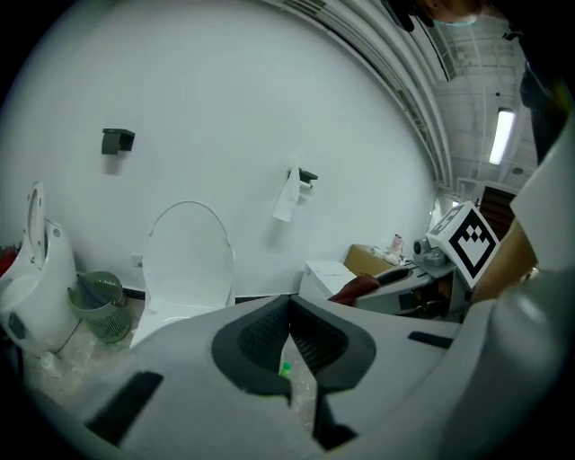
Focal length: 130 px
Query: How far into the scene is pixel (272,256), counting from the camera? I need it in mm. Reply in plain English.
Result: Seen from the camera, pixel (272,256) lies at a depth of 1005 millimeters.
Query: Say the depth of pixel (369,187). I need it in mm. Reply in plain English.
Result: In this image, the depth of pixel (369,187) is roughly 1230 millimeters.
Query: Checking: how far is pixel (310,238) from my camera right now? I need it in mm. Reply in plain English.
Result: In this image, the depth of pixel (310,238) is roughly 1099 millimeters.
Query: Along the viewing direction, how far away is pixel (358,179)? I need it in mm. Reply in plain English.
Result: Looking through the camera, pixel (358,179) is about 1137 millimeters away.
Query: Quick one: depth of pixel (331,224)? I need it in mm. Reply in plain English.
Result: The distance from the camera to pixel (331,224) is 1148 millimeters.
